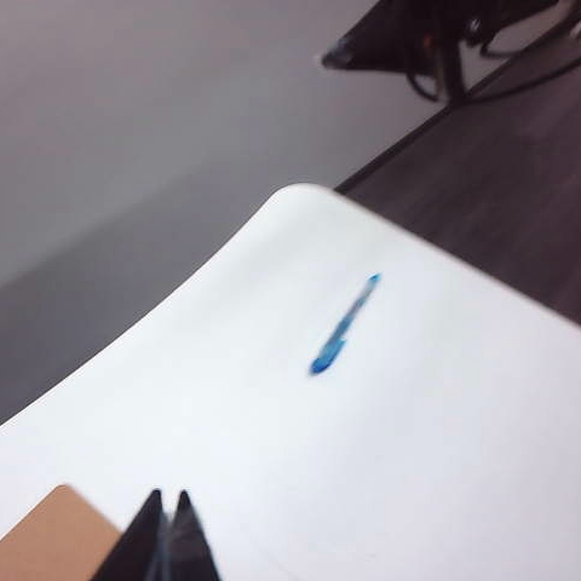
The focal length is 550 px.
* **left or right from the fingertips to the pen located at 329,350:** Right
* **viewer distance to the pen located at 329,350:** 0.502 m
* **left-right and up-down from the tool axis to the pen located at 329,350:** Right: 0.105 m, down: 0.210 m
